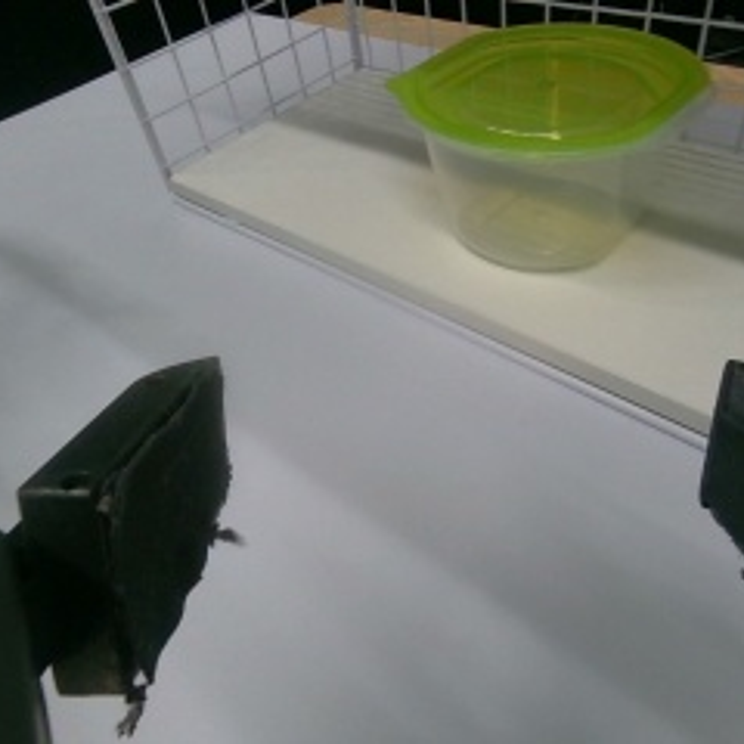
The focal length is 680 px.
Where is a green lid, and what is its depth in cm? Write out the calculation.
Position in the image: (553, 88)
Endpoints: (389, 89), (705, 89)
Span in the image = 705 - 389 = 316 px
Physical span ~ 11.0 cm
Distance from the camera = focal length * physical span / span in the image = 680 * 11.0 / 316 = 23.7 cm
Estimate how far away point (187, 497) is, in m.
0.08
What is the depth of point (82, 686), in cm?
7.0
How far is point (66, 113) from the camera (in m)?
0.47
